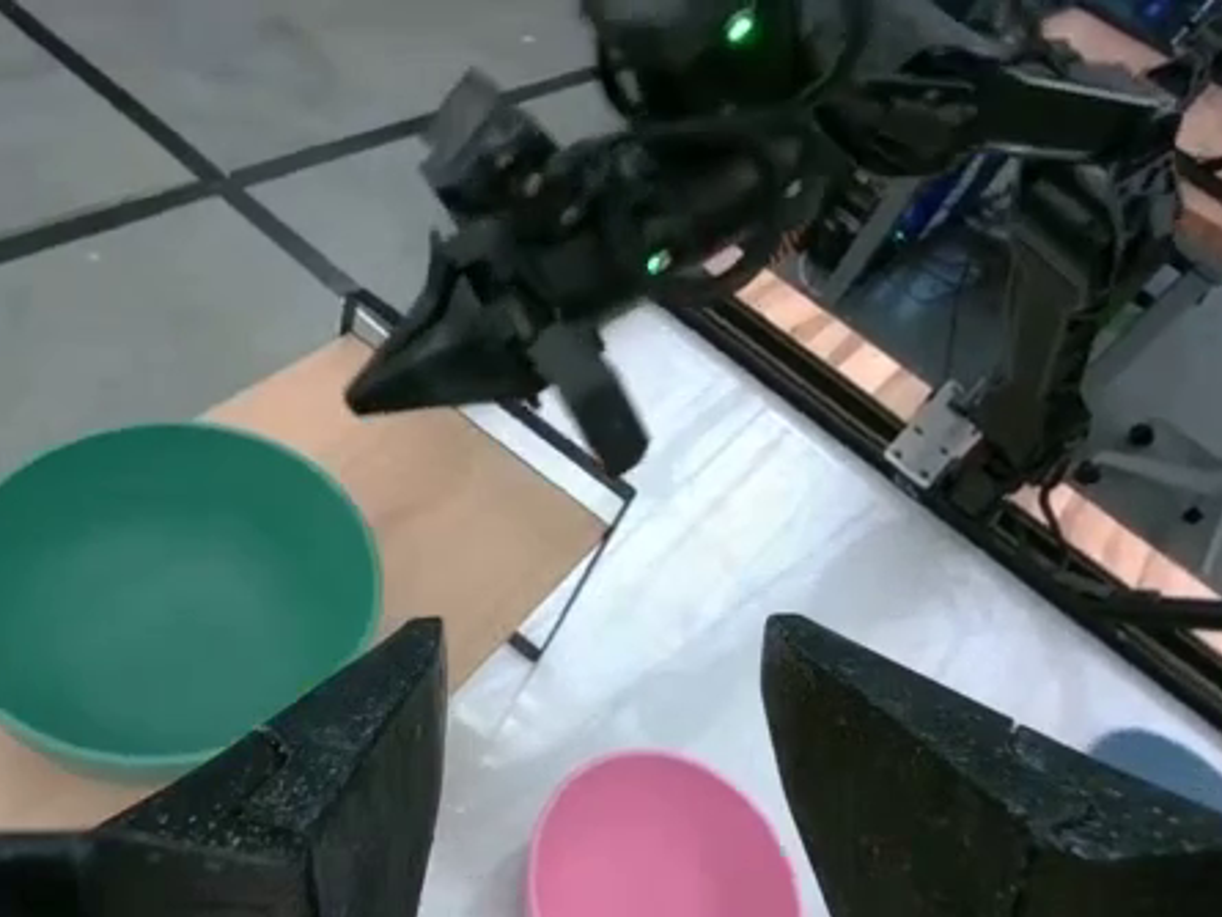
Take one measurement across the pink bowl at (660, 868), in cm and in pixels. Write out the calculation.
True span ~ 14.3 cm
Edges: (531, 870), (789, 870)
Apparent span = 789 - 531 = 258 px
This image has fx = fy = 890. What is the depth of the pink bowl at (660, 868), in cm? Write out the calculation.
Distance = focal length * true span / apparent span = 890 * 14.3 / 258 = 49.3 cm
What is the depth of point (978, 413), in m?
0.776
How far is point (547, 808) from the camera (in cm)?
47.4
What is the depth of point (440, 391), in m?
0.366
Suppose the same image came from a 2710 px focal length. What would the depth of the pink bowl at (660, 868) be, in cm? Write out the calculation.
Distance = focal length * true span / apparent span = 2710 * 14.3 / 258 = 150.2 cm
